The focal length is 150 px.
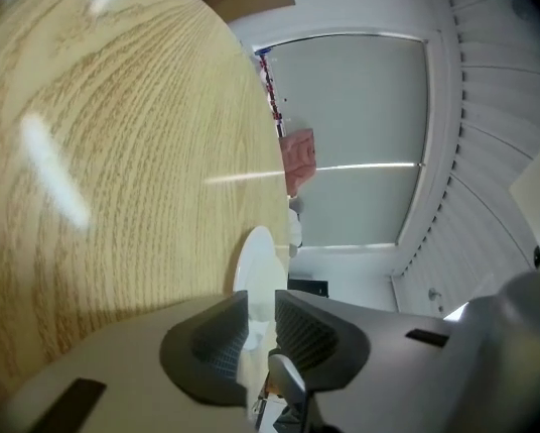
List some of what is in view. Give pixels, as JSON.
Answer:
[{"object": "plate", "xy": [257, 260]}]

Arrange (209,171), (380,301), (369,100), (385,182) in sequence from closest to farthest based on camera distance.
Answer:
(209,171), (369,100), (385,182), (380,301)

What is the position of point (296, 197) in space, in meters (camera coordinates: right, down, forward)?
(0.435, -0.312, 2.443)

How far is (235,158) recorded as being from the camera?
165 mm

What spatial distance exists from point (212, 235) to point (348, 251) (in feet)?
10.683

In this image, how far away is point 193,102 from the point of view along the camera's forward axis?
0.316 ft

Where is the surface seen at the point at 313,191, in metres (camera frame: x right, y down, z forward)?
(0.686, -0.394, 2.317)

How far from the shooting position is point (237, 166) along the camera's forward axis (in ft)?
0.558

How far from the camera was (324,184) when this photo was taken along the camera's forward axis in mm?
2210

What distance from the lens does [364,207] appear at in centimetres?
229.6

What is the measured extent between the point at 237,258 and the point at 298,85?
2.088 meters

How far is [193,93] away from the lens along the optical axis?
3.73 inches

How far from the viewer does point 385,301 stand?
103.06 inches

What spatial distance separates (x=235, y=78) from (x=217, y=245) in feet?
0.693

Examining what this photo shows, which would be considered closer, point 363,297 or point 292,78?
point 292,78

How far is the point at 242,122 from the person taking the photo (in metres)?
0.183

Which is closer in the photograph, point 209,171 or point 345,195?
point 209,171

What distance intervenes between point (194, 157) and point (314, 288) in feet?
11.199
